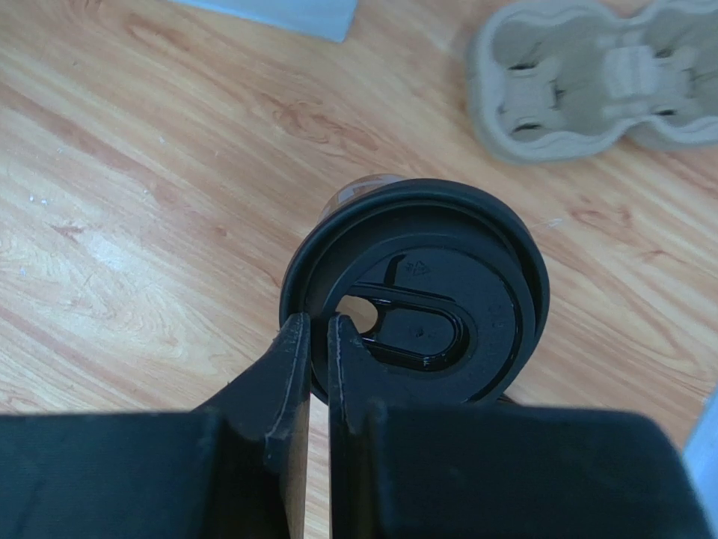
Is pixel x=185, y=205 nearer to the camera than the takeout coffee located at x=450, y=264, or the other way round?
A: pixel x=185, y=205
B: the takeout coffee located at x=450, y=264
B: the takeout coffee located at x=450, y=264
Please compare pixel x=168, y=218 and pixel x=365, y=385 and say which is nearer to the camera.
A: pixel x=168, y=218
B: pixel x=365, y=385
B: pixel x=365, y=385
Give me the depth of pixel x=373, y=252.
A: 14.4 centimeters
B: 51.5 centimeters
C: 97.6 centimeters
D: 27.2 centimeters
A: 14.4 centimeters
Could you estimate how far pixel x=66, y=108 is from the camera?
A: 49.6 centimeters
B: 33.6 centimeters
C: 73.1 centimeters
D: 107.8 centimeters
B: 33.6 centimeters
